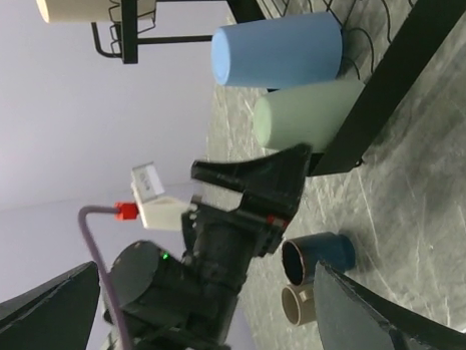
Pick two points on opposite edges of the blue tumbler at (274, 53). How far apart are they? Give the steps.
Real size ≈ 14.2 cm
Opposite edges: (213, 63), (341, 43)
Size in the image = sqrt((341 - 213)^2 + (63 - 43)^2) = 130 px
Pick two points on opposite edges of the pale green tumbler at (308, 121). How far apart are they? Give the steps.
Real size ≈ 5.8 cm
Opposite edges: (308, 85), (308, 143)
Size in the image = 143 - 85 = 58 px
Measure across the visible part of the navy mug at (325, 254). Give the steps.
Real size ≈ 9.6 cm
Opposite edges: (283, 265), (354, 248)
Size in the image = sqrt((354 - 283)^2 + (265 - 248)^2) = 73 px
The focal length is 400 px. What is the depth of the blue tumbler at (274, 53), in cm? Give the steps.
Distance = focal length * real size / size in the image = 400 * 14.2 / 130 = 43.7 cm
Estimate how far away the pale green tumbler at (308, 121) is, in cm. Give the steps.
Distance = focal length * real size / size in the image = 400 * 5.8 / 58 = 40.0 cm
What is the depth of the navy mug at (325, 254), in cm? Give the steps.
Distance = focal length * real size / size in the image = 400 * 9.6 / 73 = 52.6 cm
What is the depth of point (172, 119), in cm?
101.7
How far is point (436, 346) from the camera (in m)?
0.073
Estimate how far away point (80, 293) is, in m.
0.132
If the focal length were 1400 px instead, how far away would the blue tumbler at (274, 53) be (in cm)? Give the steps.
Distance = focal length * real size / size in the image = 1400 * 14.2 / 130 = 152.9 cm
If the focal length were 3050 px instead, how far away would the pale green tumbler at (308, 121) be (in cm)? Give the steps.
Distance = focal length * real size / size in the image = 3050 * 5.8 / 58 = 305.0 cm
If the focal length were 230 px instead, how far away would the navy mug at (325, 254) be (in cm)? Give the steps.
Distance = focal length * real size / size in the image = 230 * 9.6 / 73 = 30.2 cm
